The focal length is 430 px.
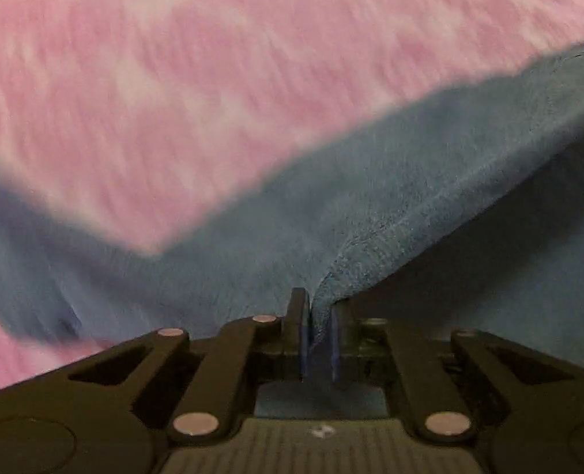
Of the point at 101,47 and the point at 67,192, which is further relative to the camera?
the point at 101,47

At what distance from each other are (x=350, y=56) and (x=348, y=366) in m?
0.358

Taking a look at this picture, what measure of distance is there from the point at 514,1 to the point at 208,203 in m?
0.461

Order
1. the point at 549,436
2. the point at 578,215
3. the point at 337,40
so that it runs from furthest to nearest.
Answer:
the point at 337,40 → the point at 578,215 → the point at 549,436

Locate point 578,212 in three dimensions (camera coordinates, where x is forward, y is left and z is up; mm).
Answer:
(304, -238, 16)

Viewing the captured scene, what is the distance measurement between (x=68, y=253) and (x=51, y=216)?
4.6 centimetres

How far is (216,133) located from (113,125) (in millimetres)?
96

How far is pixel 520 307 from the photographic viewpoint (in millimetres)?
276

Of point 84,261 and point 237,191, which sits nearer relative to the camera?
point 84,261

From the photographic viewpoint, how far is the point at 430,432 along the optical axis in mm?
61

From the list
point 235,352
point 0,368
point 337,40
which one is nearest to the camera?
point 235,352

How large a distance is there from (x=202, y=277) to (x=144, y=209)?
8.5cm

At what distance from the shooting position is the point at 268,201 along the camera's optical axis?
0.991 ft

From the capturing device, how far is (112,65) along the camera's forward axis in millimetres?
379

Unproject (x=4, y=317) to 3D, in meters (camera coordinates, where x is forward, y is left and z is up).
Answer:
(0.277, 0.222, -0.066)

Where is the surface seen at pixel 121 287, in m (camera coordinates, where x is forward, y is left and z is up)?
(0.278, 0.116, -0.036)

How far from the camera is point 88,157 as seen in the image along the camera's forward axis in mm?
340

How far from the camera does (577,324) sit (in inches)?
10.73

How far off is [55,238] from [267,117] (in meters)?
0.202

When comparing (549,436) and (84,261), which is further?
(84,261)

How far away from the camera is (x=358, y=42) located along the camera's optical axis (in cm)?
40.0

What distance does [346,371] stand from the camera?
10.3cm

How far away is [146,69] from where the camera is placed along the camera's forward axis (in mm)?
378
